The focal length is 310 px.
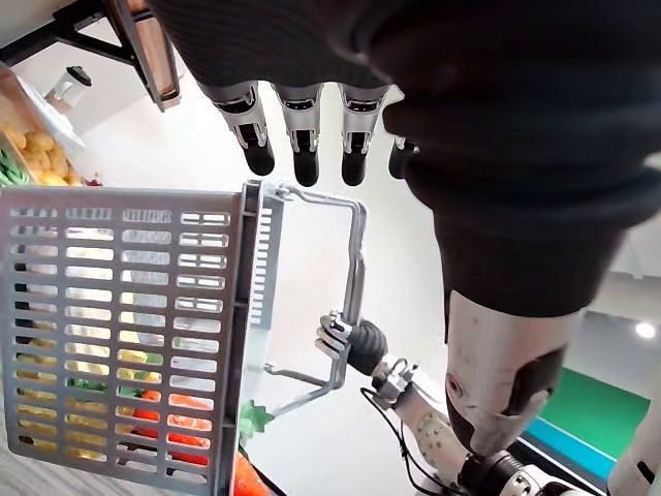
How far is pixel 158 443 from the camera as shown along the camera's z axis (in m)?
0.204

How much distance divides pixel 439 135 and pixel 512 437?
0.131m

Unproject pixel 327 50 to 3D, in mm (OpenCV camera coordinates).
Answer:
(-2, -45, 67)

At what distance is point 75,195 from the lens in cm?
19.6

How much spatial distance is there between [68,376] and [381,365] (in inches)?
14.18

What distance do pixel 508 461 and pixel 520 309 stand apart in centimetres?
39.6

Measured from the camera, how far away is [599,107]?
0.048 metres

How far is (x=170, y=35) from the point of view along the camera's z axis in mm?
69

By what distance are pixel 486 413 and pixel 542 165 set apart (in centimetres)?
10.1

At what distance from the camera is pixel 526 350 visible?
0.295 feet

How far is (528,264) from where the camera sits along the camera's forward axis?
0.238ft

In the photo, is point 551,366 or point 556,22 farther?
point 551,366

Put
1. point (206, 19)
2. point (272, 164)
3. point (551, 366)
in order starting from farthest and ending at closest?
1. point (272, 164)
2. point (551, 366)
3. point (206, 19)

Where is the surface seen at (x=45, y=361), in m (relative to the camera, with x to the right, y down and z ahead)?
(-0.195, 0.069, 0.206)

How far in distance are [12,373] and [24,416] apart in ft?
0.104

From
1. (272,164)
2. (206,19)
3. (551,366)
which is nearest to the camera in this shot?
(206,19)

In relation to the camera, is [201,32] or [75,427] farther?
[75,427]

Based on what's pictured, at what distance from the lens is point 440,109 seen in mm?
57

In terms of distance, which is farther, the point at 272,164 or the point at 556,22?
the point at 272,164

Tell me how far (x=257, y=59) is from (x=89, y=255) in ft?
0.642

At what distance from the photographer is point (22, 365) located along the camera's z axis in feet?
0.676

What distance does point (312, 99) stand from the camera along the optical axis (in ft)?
0.401

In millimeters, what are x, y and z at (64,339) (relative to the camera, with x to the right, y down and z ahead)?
(-179, 54, 203)
